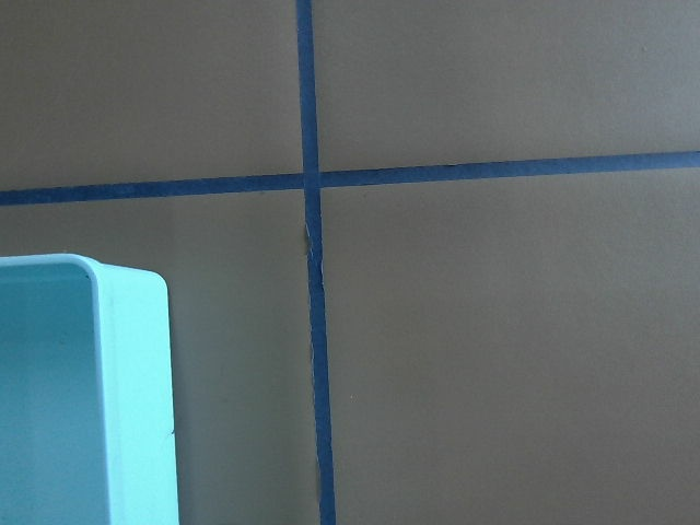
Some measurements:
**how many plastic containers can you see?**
there's just one plastic container in view.

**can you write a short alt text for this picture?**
a turquoise plastic container sits at the edge of a brown surface marked with crossing strips of blue tape.

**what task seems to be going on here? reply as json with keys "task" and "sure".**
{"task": "unclear, maybe moving something into or out of the container", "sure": false}

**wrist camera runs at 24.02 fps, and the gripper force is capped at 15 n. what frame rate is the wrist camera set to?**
24.02 fps

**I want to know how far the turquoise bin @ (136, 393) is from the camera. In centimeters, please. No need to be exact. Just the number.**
25

